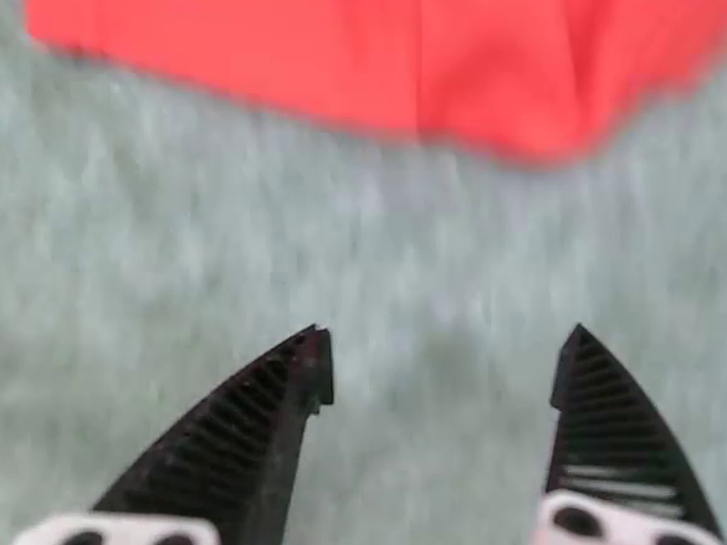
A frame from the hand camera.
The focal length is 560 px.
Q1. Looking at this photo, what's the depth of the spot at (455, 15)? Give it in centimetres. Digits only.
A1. 14.4

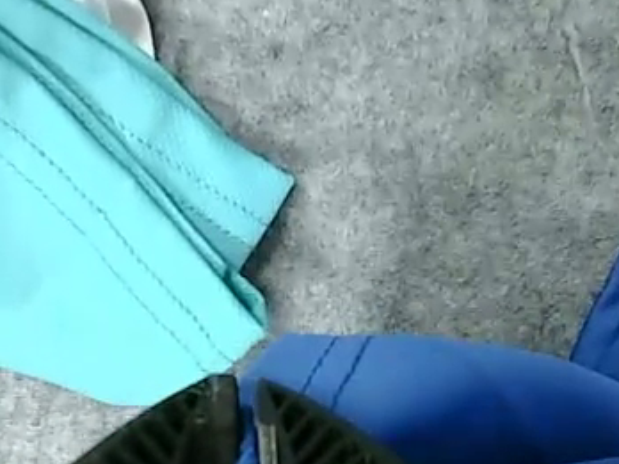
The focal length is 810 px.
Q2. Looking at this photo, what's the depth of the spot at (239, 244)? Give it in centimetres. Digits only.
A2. 18.6

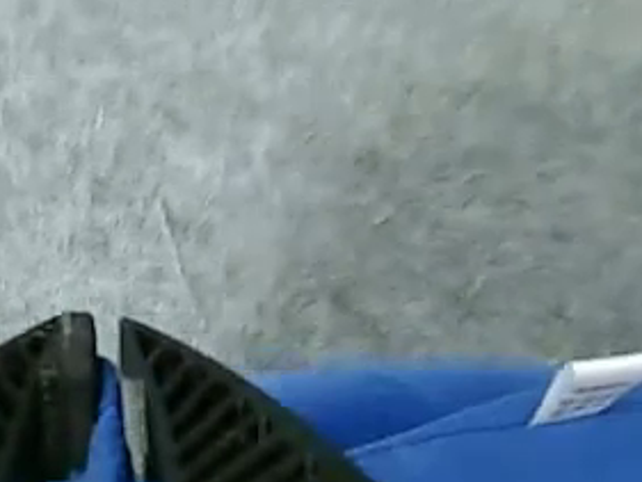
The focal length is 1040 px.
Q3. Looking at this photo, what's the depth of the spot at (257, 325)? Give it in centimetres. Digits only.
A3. 29.0

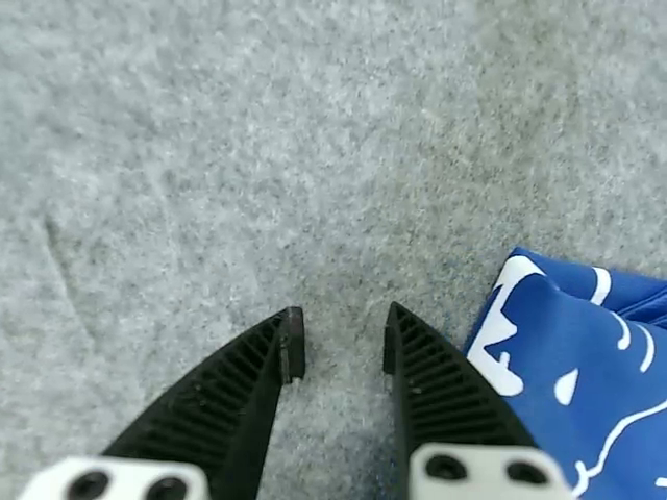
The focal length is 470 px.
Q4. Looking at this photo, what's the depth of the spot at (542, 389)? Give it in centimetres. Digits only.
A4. 13.5

